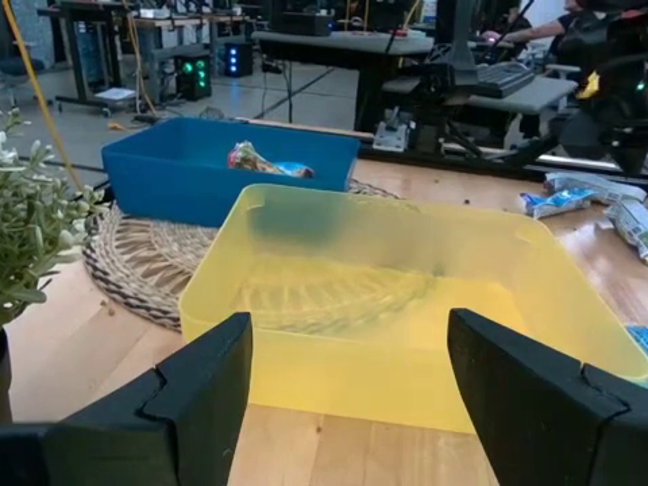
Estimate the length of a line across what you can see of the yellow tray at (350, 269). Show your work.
Actual size ≈ 25.7 cm
Edge pixels: (189, 282), (633, 342)
Size in the image = √((633 - 189)² + (342 - 282)²) = 448 px
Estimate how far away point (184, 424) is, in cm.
6.3
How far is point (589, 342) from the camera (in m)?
0.276
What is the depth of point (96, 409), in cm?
6.0
